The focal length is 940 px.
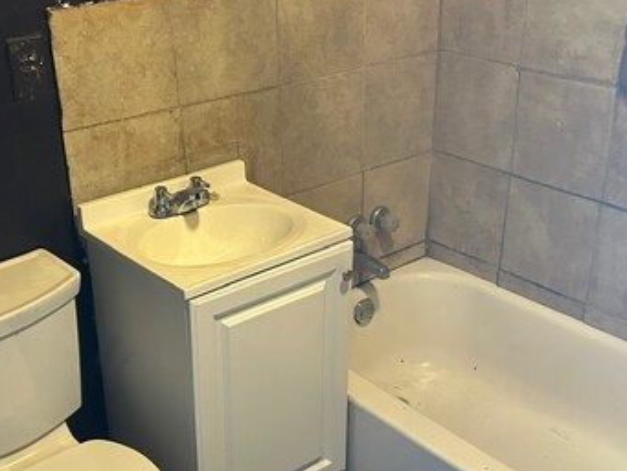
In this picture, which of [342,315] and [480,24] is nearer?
[342,315]

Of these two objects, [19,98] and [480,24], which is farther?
[480,24]

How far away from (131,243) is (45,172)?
0.23 meters

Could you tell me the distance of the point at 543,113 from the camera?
237 cm

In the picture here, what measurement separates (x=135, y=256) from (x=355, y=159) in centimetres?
82

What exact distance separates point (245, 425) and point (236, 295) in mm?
329

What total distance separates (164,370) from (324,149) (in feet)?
2.57

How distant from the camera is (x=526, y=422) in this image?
248 cm

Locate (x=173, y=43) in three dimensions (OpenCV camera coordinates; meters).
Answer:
(-0.30, -0.41, 2.02)

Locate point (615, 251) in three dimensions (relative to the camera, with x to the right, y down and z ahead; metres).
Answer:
(0.74, 0.04, 2.30)

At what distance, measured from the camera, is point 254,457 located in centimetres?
202

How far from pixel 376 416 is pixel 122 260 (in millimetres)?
690

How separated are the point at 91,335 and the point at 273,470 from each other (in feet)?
1.66

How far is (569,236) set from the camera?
2.40 m

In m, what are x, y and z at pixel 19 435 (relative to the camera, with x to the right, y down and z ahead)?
(-0.59, 0.40, 1.84)

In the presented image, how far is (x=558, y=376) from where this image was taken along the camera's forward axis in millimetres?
2464

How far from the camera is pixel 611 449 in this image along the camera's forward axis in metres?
2.35

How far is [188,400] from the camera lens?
1.86 m

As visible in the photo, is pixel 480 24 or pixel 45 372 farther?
pixel 480 24

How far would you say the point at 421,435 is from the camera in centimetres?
205

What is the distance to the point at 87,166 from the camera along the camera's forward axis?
1961mm
